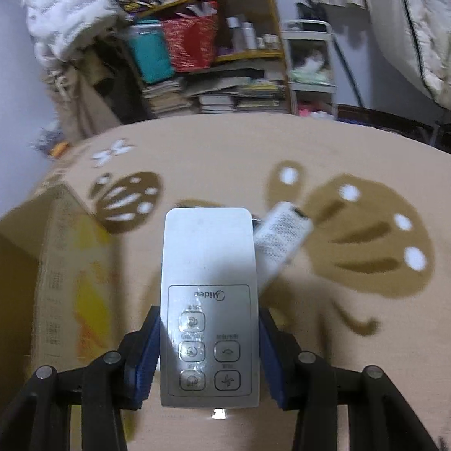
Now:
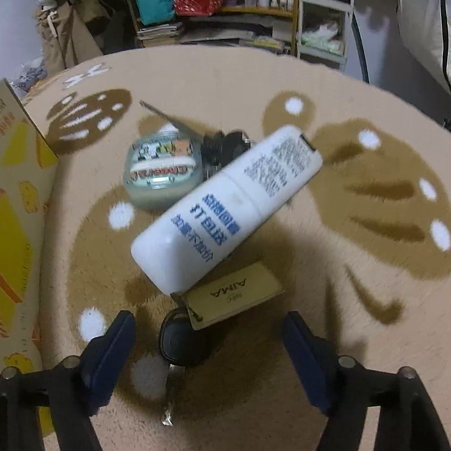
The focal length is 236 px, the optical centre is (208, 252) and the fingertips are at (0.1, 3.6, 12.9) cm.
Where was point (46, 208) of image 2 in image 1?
[113, 279]
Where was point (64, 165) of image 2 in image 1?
[118, 243]
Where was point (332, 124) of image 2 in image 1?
[319, 187]
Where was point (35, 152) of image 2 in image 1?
[97, 237]
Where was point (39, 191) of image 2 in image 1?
[105, 266]
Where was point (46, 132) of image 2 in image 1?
[94, 211]
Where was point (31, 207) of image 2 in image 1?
[103, 279]
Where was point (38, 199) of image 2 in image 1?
[106, 273]
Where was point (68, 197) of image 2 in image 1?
[130, 271]
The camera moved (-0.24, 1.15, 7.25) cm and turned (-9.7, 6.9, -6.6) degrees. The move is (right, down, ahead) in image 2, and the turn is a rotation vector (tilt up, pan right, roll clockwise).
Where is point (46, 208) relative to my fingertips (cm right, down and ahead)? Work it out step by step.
In image 1: (113, 279)
Lens distortion: too large to triangulate
Estimated depth ≈ 15.8 cm
Right of the camera ≈ -13.3 cm
Down from the camera ≈ -3.6 cm
Offset = (right, down, depth) − fingertips = (-13.3, -3.6, 15.8) − (0.1, 3.6, 12.9) = (-13.4, -7.2, 2.9) cm
Is that point where the fingertips would close? no
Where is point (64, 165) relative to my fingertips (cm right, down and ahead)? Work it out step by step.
In image 1: (118, 243)
Lens distortion: too large to triangulate
Estimated depth ≈ 17.6 cm
Right of the camera ≈ -13.2 cm
Down from the camera ≈ -8.0 cm
Offset = (right, down, depth) − fingertips = (-13.2, -8.0, 17.6) − (0.1, 3.6, 12.9) = (-13.3, -11.6, 4.7) cm
Is that point where the fingertips would close? no
